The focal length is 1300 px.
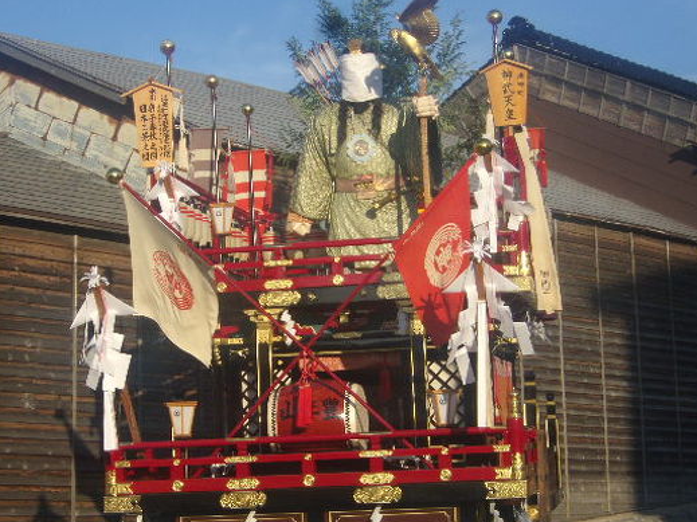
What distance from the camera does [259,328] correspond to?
42.7 ft

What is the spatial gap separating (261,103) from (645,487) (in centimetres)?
1084

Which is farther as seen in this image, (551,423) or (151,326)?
(151,326)

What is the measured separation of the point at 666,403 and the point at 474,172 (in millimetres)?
15936

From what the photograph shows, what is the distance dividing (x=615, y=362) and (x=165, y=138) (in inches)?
497

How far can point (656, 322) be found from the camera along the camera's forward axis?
26417 mm

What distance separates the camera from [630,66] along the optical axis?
96.4ft

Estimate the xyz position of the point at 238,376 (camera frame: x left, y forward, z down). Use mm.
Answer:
(1142, 13430, 1198)

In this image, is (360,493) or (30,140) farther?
(30,140)

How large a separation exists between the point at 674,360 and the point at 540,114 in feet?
21.6

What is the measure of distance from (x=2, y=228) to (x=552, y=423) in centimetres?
800

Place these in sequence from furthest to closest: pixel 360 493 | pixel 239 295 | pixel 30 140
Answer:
pixel 30 140 → pixel 239 295 → pixel 360 493

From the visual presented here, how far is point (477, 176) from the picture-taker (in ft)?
38.8

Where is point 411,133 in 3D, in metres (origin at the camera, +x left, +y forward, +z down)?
(-0.71, 14.53, -1.43)

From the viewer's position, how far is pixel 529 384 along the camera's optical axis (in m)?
14.4

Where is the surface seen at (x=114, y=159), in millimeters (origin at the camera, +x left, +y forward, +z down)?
(3886, 21523, -1698)

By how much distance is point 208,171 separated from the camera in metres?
19.6

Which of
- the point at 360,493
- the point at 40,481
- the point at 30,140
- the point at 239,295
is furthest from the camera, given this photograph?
the point at 30,140

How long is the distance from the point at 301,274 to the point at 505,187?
159 inches

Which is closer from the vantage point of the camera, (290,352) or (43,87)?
(290,352)

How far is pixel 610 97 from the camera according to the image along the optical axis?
96.9 ft

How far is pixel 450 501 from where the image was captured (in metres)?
11.4

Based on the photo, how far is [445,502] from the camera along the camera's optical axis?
1143 cm
